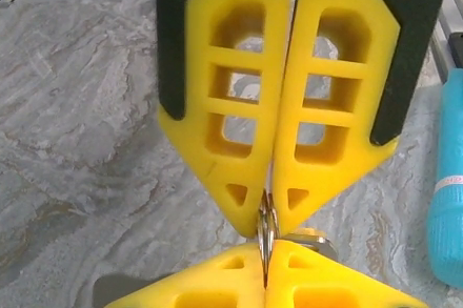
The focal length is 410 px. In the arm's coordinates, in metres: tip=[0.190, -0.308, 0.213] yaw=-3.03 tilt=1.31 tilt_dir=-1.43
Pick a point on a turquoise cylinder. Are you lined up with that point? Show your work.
Turquoise cylinder: pixel (461, 186)
Where the gripper would land if it went straight down: below the image
Offset right in the image ~ 0.125 m
Offset up in the image ~ 0.139 m
Image right, in the arm's axes = (cos(yaw), sin(yaw)) = (cos(-3.03), sin(-3.03)) = (-0.994, -0.111)
Image up, in the arm's axes = (-sin(yaw), cos(yaw)) = (0.111, -0.994)
Move = offset right * image right + offset up * image up = 0.125 * (-0.994, -0.111) + 0.139 * (0.111, -0.994) = (-0.109, -0.152) m
Target = tip + move = (0.190, -0.308) + (-0.109, -0.152) = (0.081, -0.460) m
Distance to move = sqrt((-0.109)**2 + (-0.152)**2) = 0.187 m
Lined up (within 0.02 m)? 0.187 >= 0.02, so no
